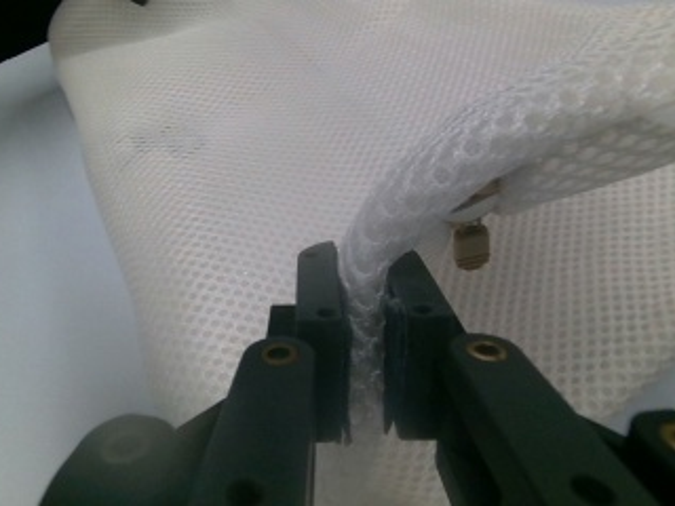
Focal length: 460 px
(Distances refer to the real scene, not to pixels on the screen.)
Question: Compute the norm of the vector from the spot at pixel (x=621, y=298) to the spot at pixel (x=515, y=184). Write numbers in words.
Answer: Seven centimetres.

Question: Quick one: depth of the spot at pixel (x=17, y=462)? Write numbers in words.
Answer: Seventeen centimetres.

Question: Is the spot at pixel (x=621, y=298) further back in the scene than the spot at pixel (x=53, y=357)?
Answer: No.

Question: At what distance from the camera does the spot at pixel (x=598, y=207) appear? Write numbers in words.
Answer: Seventeen centimetres.

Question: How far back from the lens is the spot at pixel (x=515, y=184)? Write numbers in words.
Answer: Ten centimetres.

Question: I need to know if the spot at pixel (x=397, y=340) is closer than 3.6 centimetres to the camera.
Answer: No.

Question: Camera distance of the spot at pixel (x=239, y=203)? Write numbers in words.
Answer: Twenty centimetres.

